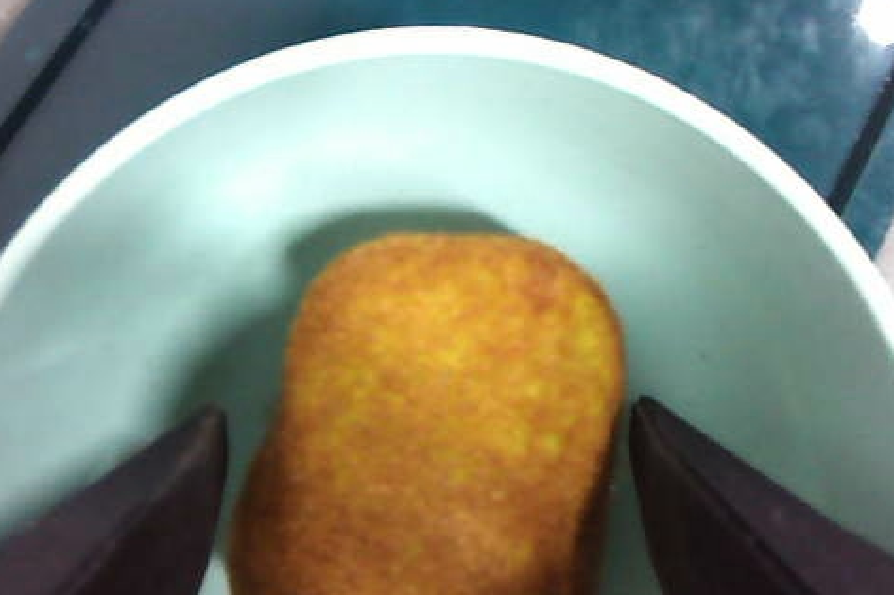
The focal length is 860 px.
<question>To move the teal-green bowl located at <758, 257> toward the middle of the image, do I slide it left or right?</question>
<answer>left</answer>
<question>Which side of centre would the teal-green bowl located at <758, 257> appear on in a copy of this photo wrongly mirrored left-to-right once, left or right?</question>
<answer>left</answer>
